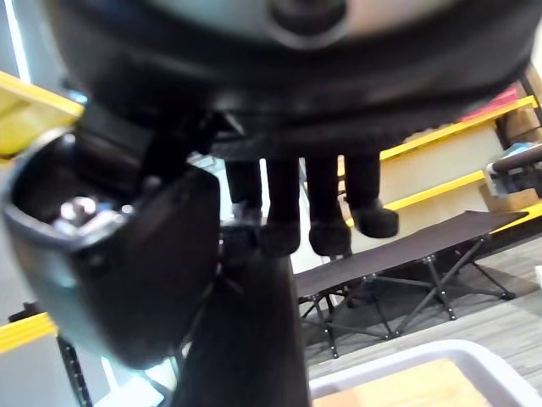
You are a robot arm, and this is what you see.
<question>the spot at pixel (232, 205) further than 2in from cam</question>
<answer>yes</answer>
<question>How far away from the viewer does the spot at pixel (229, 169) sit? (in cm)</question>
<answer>about 11.0cm</answer>
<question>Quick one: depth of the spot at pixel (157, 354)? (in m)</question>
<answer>about 0.070m</answer>
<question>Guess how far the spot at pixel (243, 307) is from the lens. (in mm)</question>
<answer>about 91mm</answer>
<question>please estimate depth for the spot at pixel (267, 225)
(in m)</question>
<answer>about 0.107m</answer>
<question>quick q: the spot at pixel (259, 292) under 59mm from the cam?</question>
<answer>no</answer>
